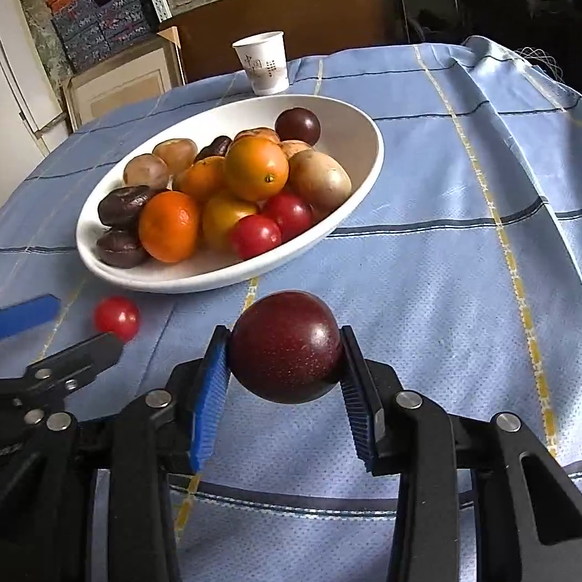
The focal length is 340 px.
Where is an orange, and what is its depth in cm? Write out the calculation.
Location: (170, 217)
Edges: (168, 191), (168, 262)
Size in pixels = 262 - 191 = 71 px
Physical size ≈ 4.6 cm
Distance from the camera = focal length × physical size / size in pixels = 340 × 4.6 / 71 = 22.0 cm
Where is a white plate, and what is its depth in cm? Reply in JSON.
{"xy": [349, 135], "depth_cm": 27.4}
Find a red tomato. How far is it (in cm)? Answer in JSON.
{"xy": [115, 315], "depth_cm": 18.4}
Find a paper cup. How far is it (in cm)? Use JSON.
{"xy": [262, 55], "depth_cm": 40.9}
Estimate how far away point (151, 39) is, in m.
1.13
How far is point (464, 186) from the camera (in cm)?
22.8
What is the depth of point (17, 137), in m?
1.10
